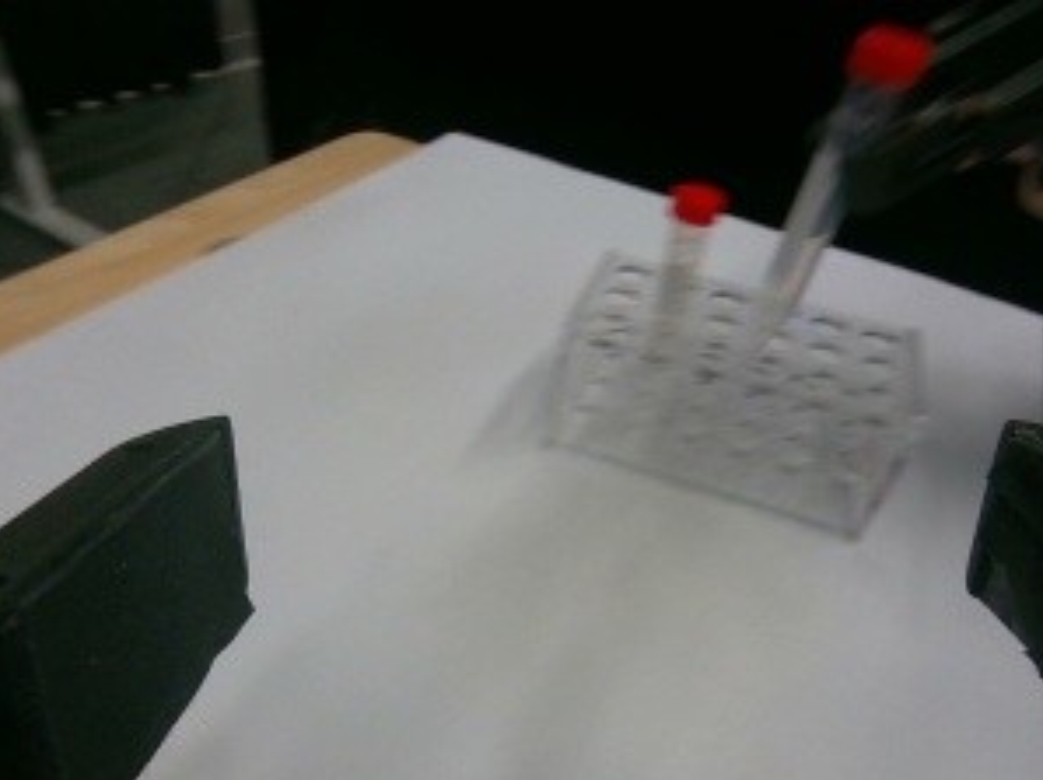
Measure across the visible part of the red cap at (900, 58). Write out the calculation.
Real span ≈ 2.2 cm
Edge pixels: (854, 47), (926, 65)
Apparent span = √((926 − 854)² + (65 − 47)²) = 74 px
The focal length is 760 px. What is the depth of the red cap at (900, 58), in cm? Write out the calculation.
Depth = focal length × real span / apparent span = 760 × 2.2 / 74 = 22.6 cm
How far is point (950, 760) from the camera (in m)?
0.271
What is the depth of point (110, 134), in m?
2.079
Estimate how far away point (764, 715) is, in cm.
27.8
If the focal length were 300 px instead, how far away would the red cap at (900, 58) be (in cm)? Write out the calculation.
Depth = focal length × real span / apparent span = 300 × 2.2 / 74 = 8.9 cm
